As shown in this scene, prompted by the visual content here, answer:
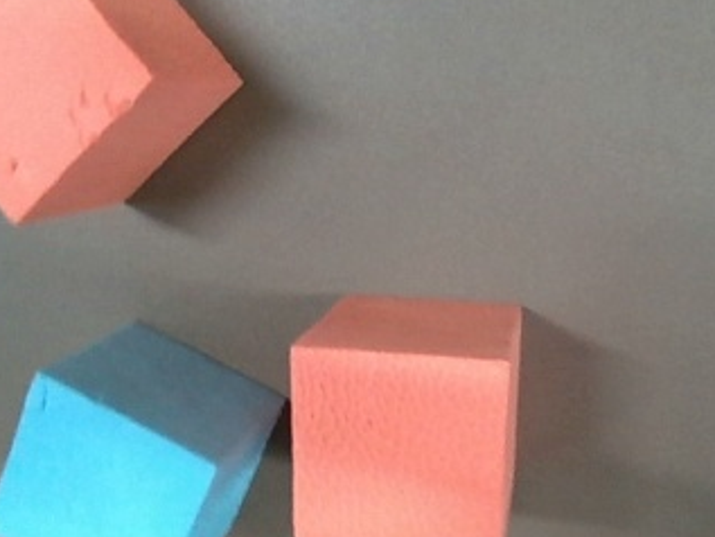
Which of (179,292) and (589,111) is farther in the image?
(179,292)

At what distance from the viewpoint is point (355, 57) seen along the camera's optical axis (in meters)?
0.282

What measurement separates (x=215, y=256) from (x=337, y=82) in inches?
2.89

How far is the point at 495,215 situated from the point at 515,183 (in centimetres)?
1.2

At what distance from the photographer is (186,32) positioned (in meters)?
0.279

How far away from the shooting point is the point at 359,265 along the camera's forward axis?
0.969ft

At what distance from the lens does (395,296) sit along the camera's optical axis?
29.5 centimetres

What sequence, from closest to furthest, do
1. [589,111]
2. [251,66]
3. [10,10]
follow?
1. [10,10]
2. [589,111]
3. [251,66]

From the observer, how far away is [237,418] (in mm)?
287

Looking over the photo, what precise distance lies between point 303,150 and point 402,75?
41 mm

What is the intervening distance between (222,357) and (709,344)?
0.546 feet

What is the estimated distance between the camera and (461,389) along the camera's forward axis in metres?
0.232

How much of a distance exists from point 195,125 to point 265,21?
0.132 ft

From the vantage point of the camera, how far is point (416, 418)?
0.236 metres

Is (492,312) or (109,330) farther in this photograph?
(109,330)

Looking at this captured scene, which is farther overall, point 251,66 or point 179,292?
point 179,292

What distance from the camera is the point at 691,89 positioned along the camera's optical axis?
0.844ft

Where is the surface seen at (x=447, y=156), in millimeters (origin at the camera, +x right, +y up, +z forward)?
(29, 36, 281)

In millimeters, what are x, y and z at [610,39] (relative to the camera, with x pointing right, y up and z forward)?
(77, 69, 261)

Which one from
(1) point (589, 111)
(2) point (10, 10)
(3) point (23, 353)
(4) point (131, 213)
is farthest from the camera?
(3) point (23, 353)

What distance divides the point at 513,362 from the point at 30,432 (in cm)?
14.5

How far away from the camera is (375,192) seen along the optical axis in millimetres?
289

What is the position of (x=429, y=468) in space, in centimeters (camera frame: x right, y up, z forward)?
(2.0, -5.5, 23.8)
